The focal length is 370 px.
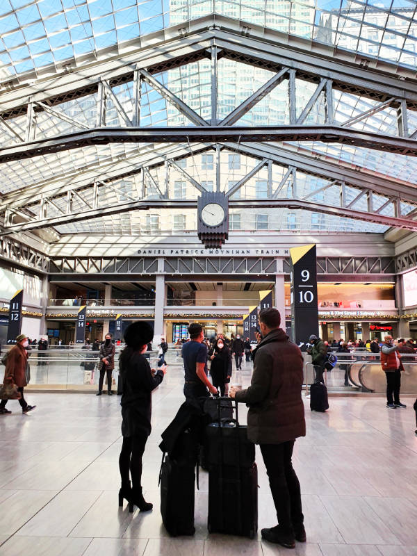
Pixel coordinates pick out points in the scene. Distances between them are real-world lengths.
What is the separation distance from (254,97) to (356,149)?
1171cm

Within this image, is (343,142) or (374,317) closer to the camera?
(343,142)

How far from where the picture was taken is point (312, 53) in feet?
46.1

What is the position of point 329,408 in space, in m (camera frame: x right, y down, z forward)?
(2.99, 3.23, 9.18)

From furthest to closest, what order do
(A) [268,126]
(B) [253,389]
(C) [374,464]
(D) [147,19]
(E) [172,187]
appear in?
1. (E) [172,187]
2. (D) [147,19]
3. (A) [268,126]
4. (C) [374,464]
5. (B) [253,389]

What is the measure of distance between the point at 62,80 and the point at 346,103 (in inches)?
522

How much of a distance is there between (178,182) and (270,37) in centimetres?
2179

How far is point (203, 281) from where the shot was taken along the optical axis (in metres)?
39.0

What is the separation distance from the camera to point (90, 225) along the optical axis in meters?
38.0

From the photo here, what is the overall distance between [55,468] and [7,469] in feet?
1.86

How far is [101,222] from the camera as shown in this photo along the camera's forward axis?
3741 centimetres

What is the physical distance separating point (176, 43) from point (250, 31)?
9.77 feet

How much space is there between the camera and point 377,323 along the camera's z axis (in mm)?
38875

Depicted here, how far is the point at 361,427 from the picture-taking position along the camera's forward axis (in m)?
7.13

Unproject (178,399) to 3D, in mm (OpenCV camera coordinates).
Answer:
(-836, 3352, 10227)

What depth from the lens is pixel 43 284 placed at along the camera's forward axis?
39.1m

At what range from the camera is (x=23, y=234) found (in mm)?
34000

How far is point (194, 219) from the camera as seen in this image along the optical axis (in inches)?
1489

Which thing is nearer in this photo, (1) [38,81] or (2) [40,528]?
(2) [40,528]

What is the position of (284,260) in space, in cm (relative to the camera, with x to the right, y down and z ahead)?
(770, -172, 3744)

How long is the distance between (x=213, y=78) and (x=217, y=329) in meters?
30.9

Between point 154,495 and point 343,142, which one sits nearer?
point 154,495

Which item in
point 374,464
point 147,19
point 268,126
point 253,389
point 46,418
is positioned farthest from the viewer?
point 147,19
